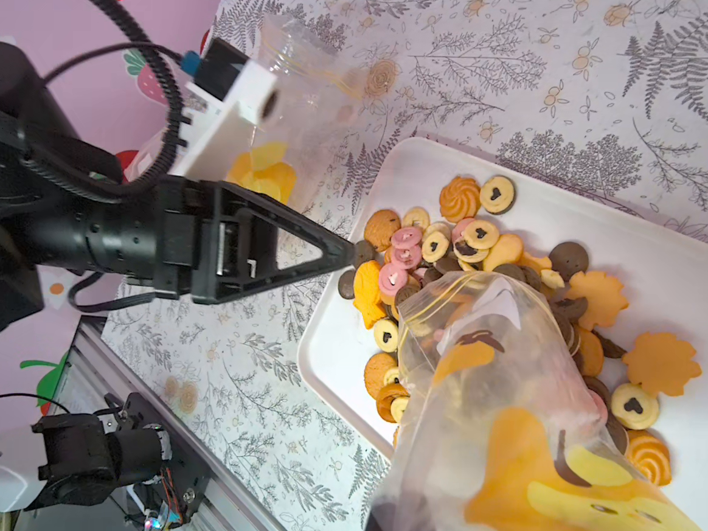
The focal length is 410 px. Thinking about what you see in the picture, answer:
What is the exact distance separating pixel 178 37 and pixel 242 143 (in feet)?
1.945

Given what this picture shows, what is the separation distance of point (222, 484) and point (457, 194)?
0.420m

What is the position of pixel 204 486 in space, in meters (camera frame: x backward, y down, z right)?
(-0.513, 0.256, -0.181)

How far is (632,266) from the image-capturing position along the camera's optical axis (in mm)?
295

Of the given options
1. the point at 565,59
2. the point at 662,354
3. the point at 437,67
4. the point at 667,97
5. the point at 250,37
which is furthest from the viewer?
the point at 250,37

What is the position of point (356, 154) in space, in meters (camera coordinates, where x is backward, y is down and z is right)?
(-0.480, -0.117, 0.006)

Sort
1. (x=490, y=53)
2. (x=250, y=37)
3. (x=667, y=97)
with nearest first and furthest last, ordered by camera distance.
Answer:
(x=667, y=97) → (x=490, y=53) → (x=250, y=37)

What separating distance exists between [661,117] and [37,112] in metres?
0.408

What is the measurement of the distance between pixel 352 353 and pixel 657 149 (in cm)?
31.8

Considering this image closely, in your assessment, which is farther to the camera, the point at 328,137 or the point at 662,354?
the point at 328,137

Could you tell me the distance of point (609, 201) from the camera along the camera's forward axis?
31.6cm

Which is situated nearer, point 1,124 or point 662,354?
point 1,124

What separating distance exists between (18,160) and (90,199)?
0.034 metres

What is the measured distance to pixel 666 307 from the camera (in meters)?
0.276

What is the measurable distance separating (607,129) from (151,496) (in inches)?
25.46

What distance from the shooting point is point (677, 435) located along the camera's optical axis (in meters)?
0.258

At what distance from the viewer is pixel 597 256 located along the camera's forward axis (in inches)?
12.23

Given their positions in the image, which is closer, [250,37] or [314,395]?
[314,395]

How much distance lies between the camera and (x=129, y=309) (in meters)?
0.691

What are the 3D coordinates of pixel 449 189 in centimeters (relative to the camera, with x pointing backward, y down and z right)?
(-38.8, -6.7, 9.3)

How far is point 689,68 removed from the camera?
0.303 meters

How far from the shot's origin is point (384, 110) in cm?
47.0

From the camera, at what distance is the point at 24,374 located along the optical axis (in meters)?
0.731
